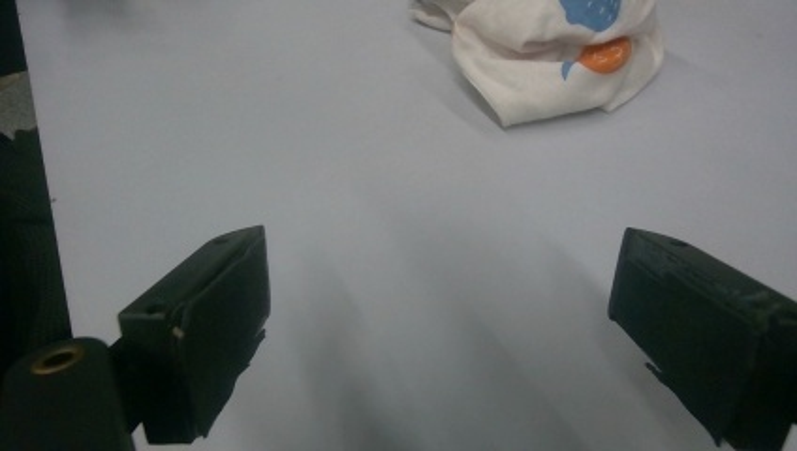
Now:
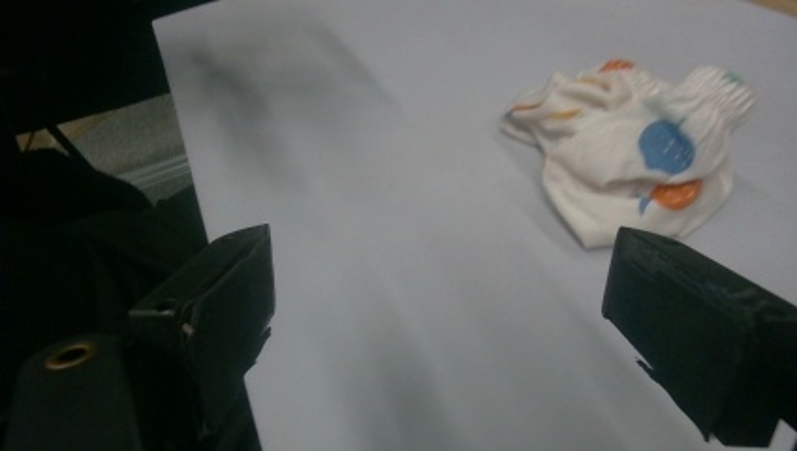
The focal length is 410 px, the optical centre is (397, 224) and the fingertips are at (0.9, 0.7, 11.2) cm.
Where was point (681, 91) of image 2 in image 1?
out of view
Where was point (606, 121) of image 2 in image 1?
out of view
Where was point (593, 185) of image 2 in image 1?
[508, 49]
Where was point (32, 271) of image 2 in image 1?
out of view
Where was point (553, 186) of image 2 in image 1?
[464, 56]
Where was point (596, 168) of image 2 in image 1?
[512, 26]
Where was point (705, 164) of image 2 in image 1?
[633, 16]
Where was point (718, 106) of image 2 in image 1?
out of view
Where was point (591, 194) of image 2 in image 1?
[507, 61]
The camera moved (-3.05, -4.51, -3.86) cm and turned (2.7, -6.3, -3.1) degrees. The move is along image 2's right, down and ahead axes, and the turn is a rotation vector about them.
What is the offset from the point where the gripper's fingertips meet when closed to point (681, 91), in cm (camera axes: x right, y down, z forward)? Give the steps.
Same point in image 1: out of view, so can't triangulate
Depth by eye: about 20.5 cm
Right of the camera: about 14.3 cm
Down from the camera: about -6.8 cm
Offset = (right, down, depth) - fingertips = (14.3, -6.8, 20.5) - (0.9, 0.7, 11.2) = (13.4, -7.5, 9.3) cm
Would the fingertips close on that exact spot? no
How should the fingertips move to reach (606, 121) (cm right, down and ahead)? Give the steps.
Same point in image 1: out of view, so can't triangulate
Depth by eye: about 21.6 cm
Right of the camera = (x - centre x) * depth / focal length = (606 - 397) * 21.6 / 410 = 11.0 cm
Down from the camera = (y - centre y) * depth / focal length = (121 - 224) * 21.6 / 410 = -5.4 cm
Offset = (right, down, depth) - fingertips = (11.0, -5.4, 21.6) - (0.9, 0.7, 11.2) = (10.1, -6.1, 10.4) cm
Would the fingertips close on that exact spot? no
